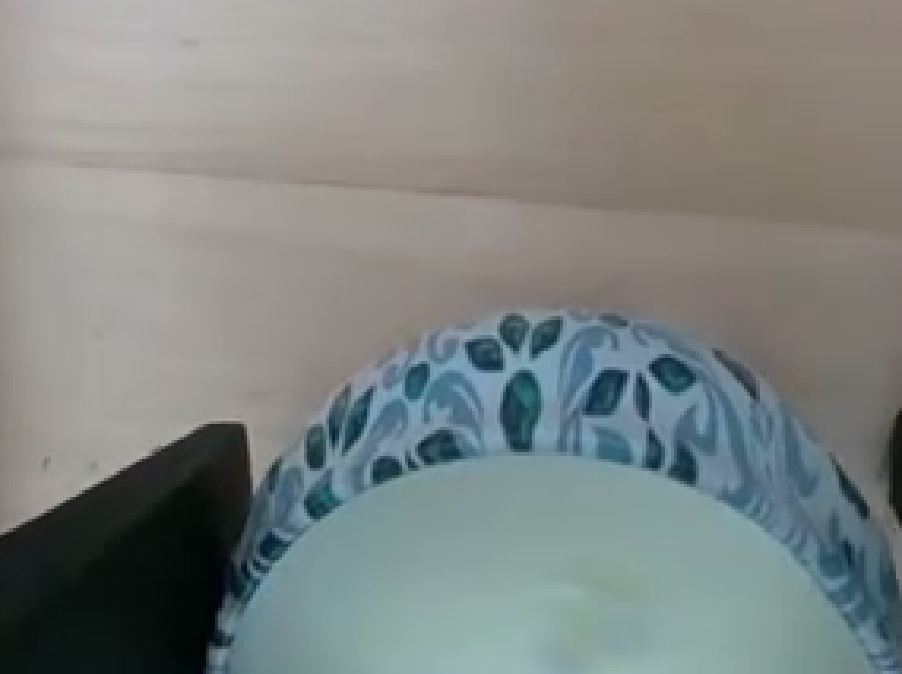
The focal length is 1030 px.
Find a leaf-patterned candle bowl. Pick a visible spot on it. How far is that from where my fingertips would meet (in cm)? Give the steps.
Where the fingertips would meet: pixel (568, 452), depth: about 11.0 cm
Leaf-patterned candle bowl: pixel (558, 574), depth: about 8.4 cm
Forward = object depth - fingertip depth = 8.4 - 11.0 = -2.6 cm
Right of the fingertips: about -0.3 cm
Down from the fingertips: about 0.6 cm
Distance = sqrt(forward^2 + right^2 + down^2) = sqrt((-2.6)^2 + (-0.3)^2 + 0.6^2) = 2.7 cm
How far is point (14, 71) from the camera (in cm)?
9.9
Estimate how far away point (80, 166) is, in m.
0.101
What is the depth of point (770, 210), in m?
0.091
